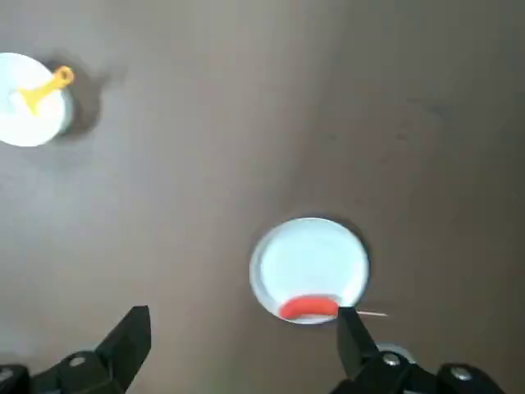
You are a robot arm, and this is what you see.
The gripper's remaining advance to be level with the white plate at (308, 256) is 13.9 in.
The side-to-side move that centers the gripper on the white plate at (308, 256) is 3.2 in to the right.
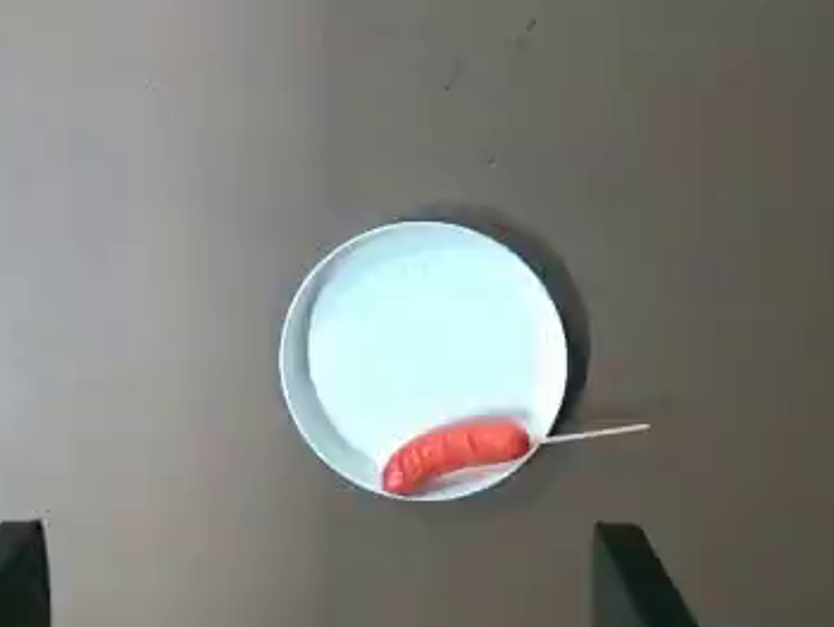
The gripper's remaining advance to be level with the red sausage is 16.5 in.
The side-to-side move that centers the gripper on the red sausage is 2.1 in to the right.
